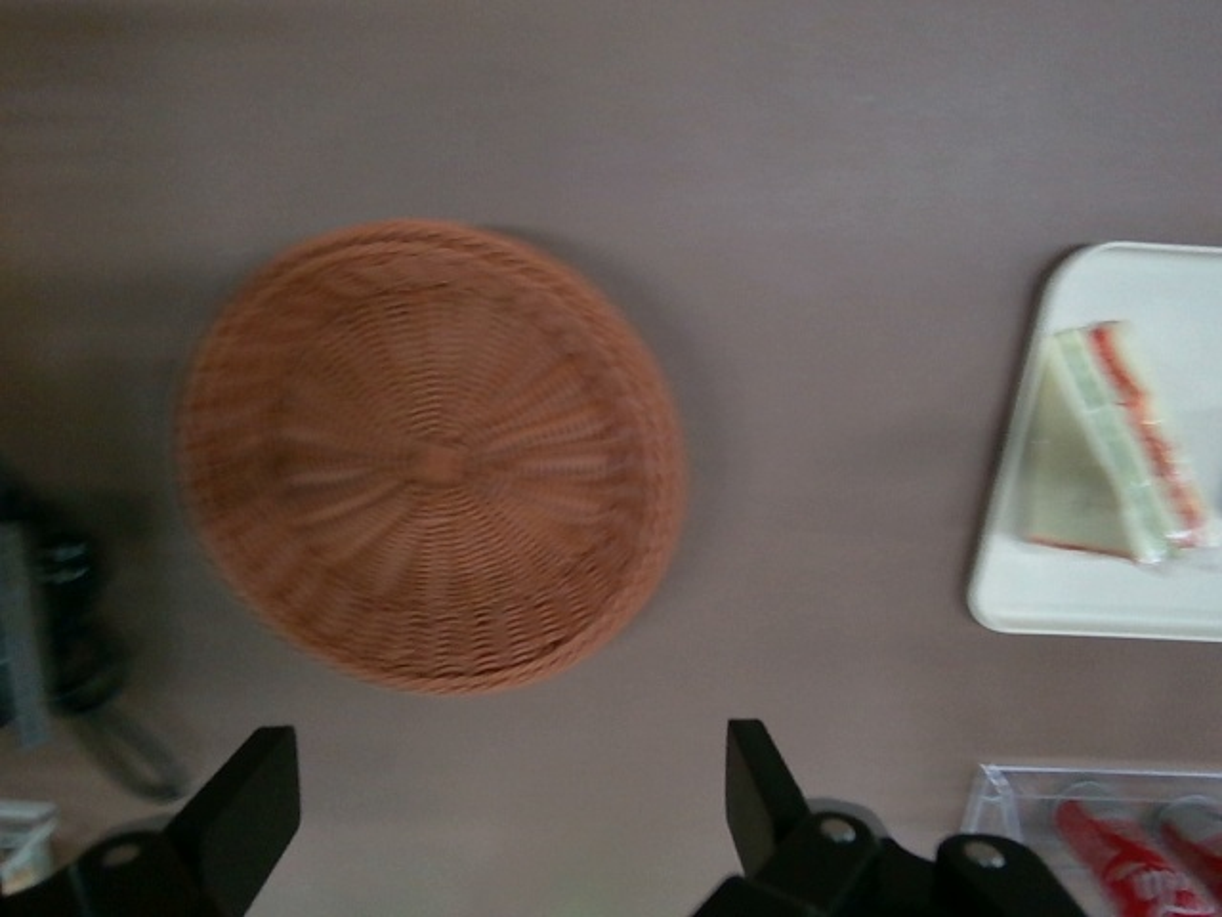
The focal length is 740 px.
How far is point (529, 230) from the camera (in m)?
0.432
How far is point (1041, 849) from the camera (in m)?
0.602
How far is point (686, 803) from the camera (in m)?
0.584
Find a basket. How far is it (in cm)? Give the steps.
Position in the image: (430, 444)
Edges: (253, 278), (610, 635)
Apparent size = sqrt((610 - 253)**2 + (635 - 278)**2) = 505 px
Physical size ~ 28.7 cm
Depth = focal length * physical size / apparent size = 740 * 28.7 / 505 = 42.1 cm
